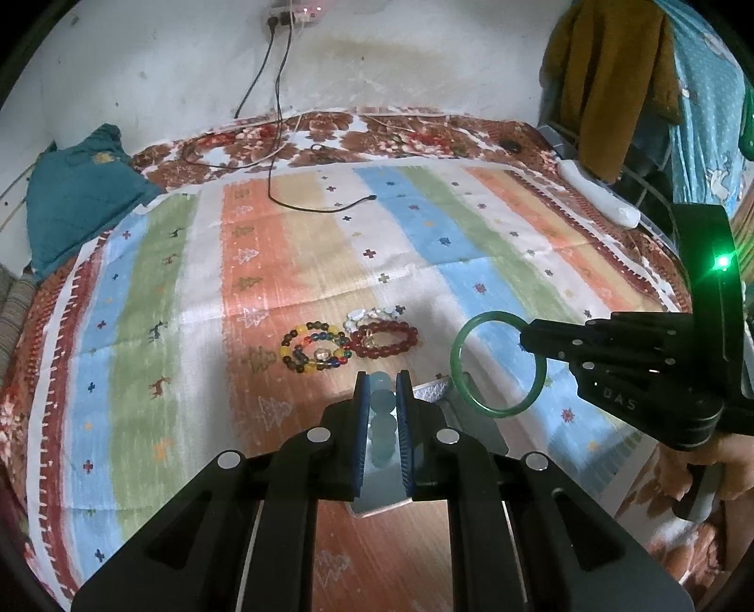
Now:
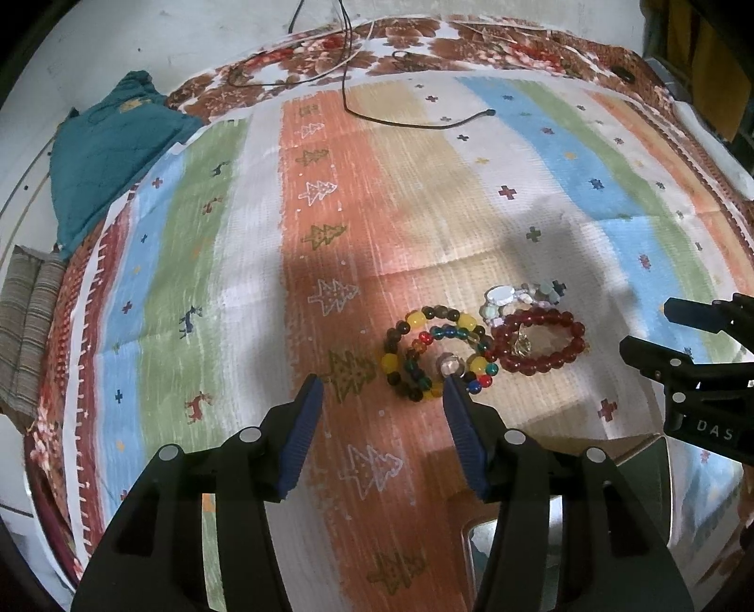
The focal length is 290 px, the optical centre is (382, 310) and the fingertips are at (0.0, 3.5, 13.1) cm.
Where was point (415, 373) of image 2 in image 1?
[300, 357]
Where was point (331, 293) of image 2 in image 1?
[251, 316]
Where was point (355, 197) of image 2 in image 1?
[269, 260]
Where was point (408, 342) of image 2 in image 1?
[296, 341]
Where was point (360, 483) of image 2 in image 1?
[266, 420]
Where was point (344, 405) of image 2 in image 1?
[257, 375]
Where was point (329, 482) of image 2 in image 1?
[246, 420]
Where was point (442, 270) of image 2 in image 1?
[320, 302]
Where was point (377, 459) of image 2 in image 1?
[276, 405]
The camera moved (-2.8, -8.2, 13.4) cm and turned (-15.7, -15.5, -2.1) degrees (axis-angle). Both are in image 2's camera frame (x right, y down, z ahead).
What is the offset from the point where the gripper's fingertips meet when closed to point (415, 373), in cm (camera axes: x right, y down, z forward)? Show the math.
Same point in image 1: (300, 357)
Lens distortion: small
Without the rotation = (300, 357) rotated by (15.7, 15.5, 2.1) degrees = (381, 275)
Disparity in y = 275 - 373 = -98 px
Pixels from centre = 275 - 310 = -35 px
Depth = (focal length * move down - pixels from centre * move ahead) / disparity = (290 * (-8.2) - (-35) * 13.4) / (-98) = (-2378 - (-469)) / (-98) = -1909 / (-98) = 19.5 cm
Right of the camera ~ 2.3 cm
Down from the camera ~ 4.4 cm
Offset = (right, down, depth) - fingertips = (2.3, 4.4, 19.5) - (0.0, 3.5, 13.1) = (2.3, 0.9, 6.4) cm
Would the fingertips close on that exact spot? no
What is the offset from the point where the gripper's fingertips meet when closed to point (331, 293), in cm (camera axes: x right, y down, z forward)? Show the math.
Same point in image 1: (251, 316)
Lens distortion: small
Without the rotation = (251, 316) rotated by (15.7, 15.5, 2.1) degrees = (336, 234)
Disparity in y = 234 - 293 = -59 px
Pixels from centre = 234 - 310 = -76 px
Depth = (focal length * move down - pixels from centre * move ahead) / disparity = (290 * (-8.2) - (-76) * 13.4) / (-59) = (-2378 - (-1018.4)) / (-59) = -1359.6 / (-59) = 23.0 cm
Right of the camera = (x - centre x) * depth / focal length = (331 - 382) * 23.0 / 290 = -4.0 cm
Down from the camera = (y - centre y) * depth / focal length = (293 - 310) * 23.0 / 290 = -1.3 cm
Offset = (right, down, depth) - fingertips = (-4.0, -1.3, 23.0) - (0.0, 3.5, 13.1) = (-4.0, -4.8, 9.9) cm
Would the fingertips close on that exact spot? no
